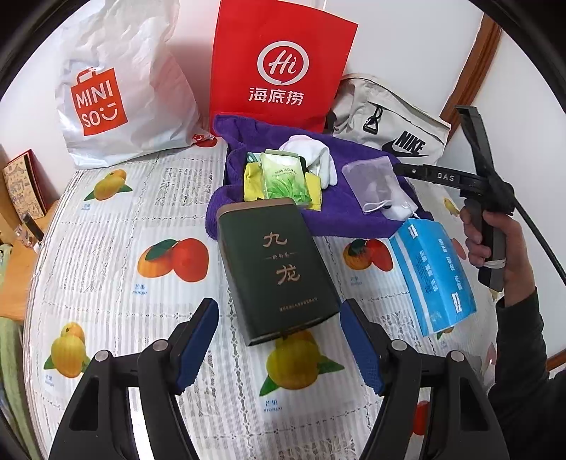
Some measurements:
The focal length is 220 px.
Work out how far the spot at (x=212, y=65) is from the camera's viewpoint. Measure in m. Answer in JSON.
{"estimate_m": 0.24}
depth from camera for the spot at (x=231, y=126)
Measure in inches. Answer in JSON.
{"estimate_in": 12}
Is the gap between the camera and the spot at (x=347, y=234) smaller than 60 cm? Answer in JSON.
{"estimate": true}
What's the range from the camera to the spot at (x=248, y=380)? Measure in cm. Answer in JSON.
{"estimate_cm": 17}
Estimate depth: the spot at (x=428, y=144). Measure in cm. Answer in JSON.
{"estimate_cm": 39}
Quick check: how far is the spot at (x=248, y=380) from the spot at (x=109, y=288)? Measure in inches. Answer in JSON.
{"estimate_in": 7}
